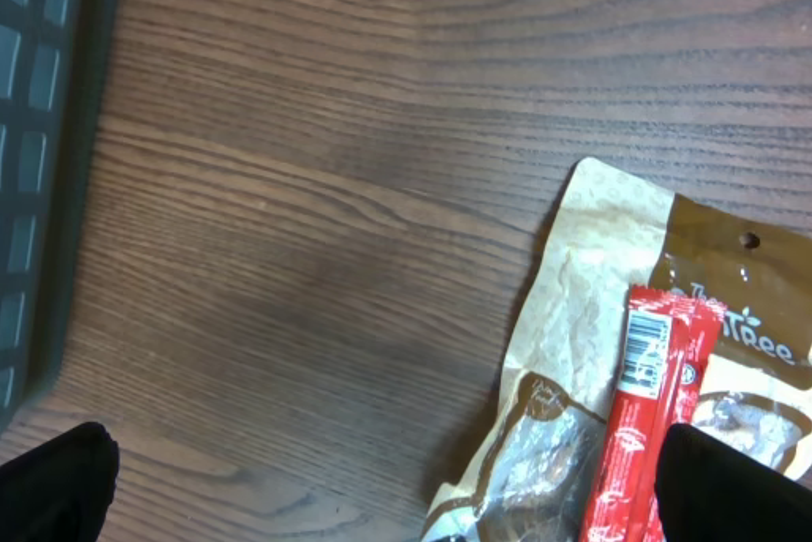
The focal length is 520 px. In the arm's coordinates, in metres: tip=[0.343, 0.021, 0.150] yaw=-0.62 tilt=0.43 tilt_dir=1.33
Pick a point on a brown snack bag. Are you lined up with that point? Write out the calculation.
Brown snack bag: pixel (792, 380)
Where the gripper would land: (429, 323)
Gap right in the image ≈ 0.148 m
Gap up in the image ≈ -0.014 m
Image right, in the arm's axes = (cos(yaw), sin(yaw)) = (cos(-0.62), sin(-0.62)) = (0.814, -0.581)
Image up, in the arm's axes = (-sin(yaw), cos(yaw)) = (0.581, 0.814)
Move = gap right * image right + gap up * image up = 0.148 * (0.814, -0.581) + (-0.014) * (0.581, 0.814) = (0.112, -0.097) m
Target = tip + move = (0.343, 0.021) + (0.112, -0.097) = (0.455, -0.076) m
Length of the move = sqrt(0.112^2 + (-0.097)^2) = 0.148 m
Lined up (within 0.02 m)? 0.148 >= 0.02, so no
